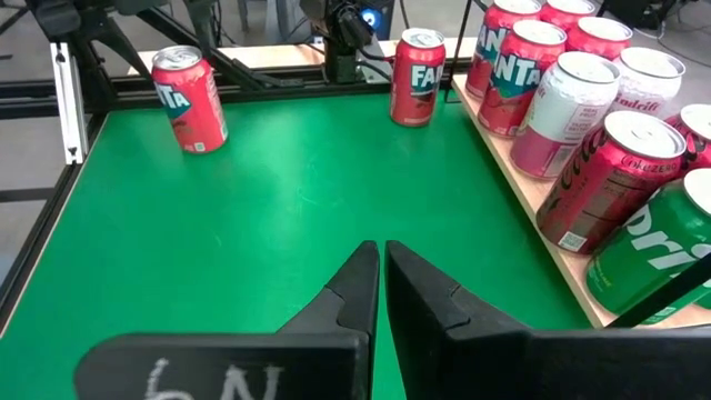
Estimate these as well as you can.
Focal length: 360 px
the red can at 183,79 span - 128 millimeters
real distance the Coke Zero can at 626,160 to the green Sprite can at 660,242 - 60 millimeters
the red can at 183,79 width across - 62 millimeters
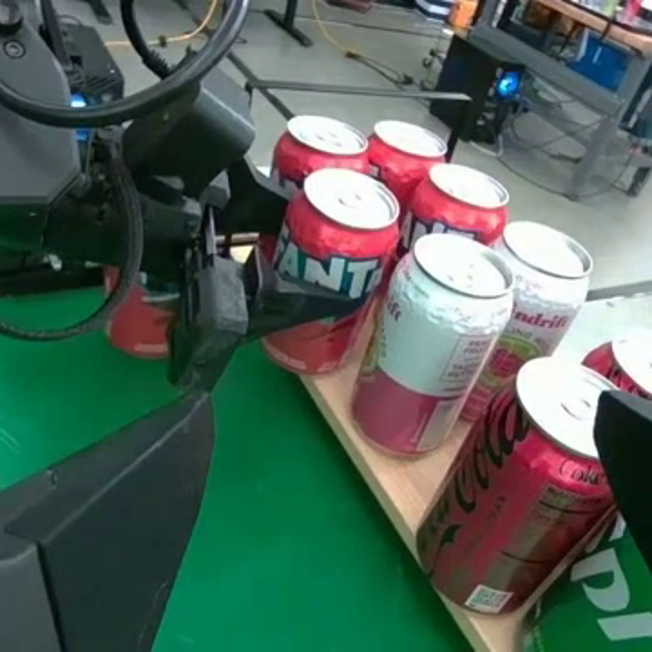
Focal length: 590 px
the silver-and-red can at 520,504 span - 126 millimeters
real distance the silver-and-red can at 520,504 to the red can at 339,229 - 164 millimeters
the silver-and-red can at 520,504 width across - 60 millimeters
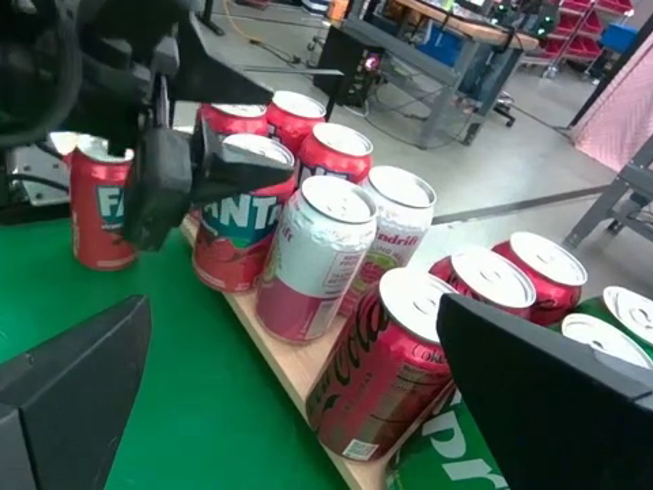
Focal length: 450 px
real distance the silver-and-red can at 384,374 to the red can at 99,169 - 262 millimeters
